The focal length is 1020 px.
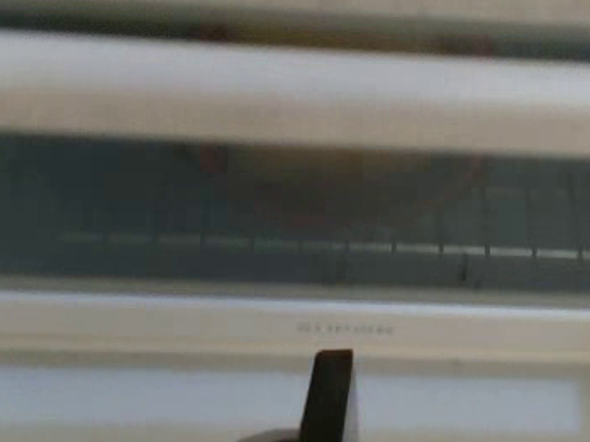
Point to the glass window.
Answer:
(355,219)

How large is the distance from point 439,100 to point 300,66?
0.113 ft

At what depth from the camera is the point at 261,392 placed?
0.521 meters

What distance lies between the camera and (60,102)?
0.246 m

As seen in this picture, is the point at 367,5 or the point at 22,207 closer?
the point at 367,5

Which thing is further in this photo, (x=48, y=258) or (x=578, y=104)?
(x=48, y=258)

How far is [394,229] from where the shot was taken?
41.5cm

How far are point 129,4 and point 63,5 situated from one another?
1.8cm

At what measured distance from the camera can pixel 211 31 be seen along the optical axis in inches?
11.74

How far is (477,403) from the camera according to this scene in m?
0.519

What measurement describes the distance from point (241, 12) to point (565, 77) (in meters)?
0.095

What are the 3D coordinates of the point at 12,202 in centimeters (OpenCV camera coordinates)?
(-10.6, -0.7, 40.3)

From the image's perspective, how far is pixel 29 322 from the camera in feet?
1.556

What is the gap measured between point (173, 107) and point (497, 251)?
21.1 centimetres

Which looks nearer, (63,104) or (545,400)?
(63,104)

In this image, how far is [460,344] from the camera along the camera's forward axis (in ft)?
1.591

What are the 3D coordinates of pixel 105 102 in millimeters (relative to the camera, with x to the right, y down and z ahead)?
(-44, -28, 245)

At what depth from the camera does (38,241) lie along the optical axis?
0.426m
